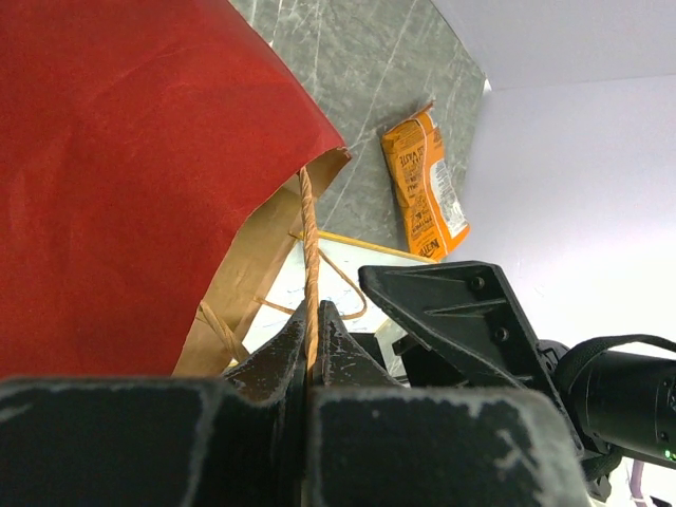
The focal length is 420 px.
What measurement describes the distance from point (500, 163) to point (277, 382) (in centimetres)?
99.5

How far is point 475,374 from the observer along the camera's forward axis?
190 millimetres

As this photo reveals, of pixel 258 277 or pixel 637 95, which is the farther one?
pixel 637 95

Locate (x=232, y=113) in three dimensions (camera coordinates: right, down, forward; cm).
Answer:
(-3.7, -5.0, 14.6)

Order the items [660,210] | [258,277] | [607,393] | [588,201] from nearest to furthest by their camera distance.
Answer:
[607,393] → [258,277] → [660,210] → [588,201]

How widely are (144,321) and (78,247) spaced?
0.033 metres

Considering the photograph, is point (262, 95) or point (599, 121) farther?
point (599, 121)

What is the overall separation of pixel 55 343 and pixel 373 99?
0.610 metres

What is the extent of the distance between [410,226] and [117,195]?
0.641 m

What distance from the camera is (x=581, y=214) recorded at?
0.837 meters

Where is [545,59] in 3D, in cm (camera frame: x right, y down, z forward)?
(42.4, -40.0, 83.1)

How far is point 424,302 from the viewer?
20.2 cm

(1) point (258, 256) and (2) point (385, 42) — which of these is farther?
(2) point (385, 42)

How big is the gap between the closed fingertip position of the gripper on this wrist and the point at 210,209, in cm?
5.6

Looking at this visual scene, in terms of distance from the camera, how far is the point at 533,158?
913 mm

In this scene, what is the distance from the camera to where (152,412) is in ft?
0.110

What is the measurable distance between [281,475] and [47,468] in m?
0.041

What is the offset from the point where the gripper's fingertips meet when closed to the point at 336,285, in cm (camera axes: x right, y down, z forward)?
(-0.2, 1.7, 35.1)

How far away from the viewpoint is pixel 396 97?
70.4cm

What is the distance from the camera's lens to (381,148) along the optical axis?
0.697 m

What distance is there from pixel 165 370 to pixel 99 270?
1.55 inches

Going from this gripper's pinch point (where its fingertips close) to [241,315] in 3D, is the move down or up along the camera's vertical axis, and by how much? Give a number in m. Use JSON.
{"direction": "down", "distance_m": 0.033}

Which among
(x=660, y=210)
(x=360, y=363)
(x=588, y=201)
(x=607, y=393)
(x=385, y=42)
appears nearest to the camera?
(x=360, y=363)

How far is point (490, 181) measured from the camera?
0.969 meters

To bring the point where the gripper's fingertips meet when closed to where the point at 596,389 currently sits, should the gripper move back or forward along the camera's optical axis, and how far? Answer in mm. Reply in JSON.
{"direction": "forward", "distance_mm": 74}

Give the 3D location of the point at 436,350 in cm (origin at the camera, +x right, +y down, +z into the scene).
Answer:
(4.7, 4.4, 19.3)

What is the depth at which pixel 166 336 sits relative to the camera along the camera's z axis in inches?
5.36
